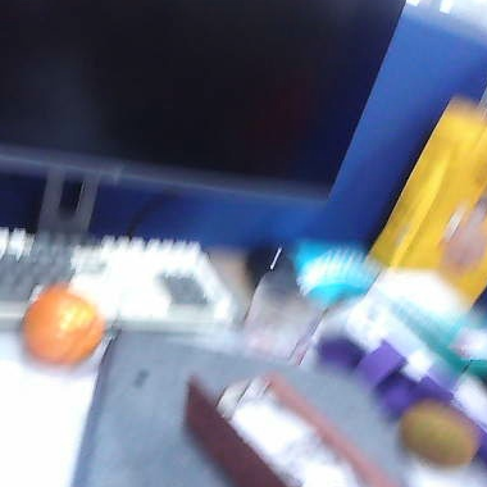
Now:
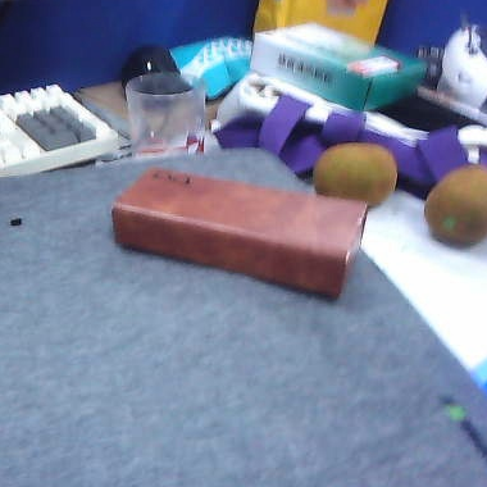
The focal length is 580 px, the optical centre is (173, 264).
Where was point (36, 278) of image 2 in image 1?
[147, 446]
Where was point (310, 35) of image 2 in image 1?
[421, 297]
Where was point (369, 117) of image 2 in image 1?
[459, 390]
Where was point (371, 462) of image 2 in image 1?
out of view
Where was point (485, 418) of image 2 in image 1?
out of view
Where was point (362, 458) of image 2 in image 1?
out of view
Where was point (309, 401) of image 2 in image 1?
out of view
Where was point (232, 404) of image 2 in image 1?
out of view
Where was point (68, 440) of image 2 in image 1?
out of view
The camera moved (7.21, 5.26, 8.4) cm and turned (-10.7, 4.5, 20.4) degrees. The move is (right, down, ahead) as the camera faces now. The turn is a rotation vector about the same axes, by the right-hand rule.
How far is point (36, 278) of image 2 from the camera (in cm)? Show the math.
Match in image 1: (147, 446)
Lens distortion: small
With the camera's turn undone = (147, 446) rotated by (10.7, -4.5, -20.4) degrees = (148, 340)
Shift in x = 148 - 36 = 112 px
Pixels from centre = 148 - 173 = -25 px
Depth = (focal length * move right - pixels from centre * move ahead) / shift = (580 * 7.21 - (-25) * 8.4) / 112 = (4181.8 - (-210)) / 112 = 4391.8 / 112 = 39.2 cm
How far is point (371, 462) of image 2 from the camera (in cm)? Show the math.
Match in image 1: out of view, so can't triangulate
Depth ~ 26.2 cm
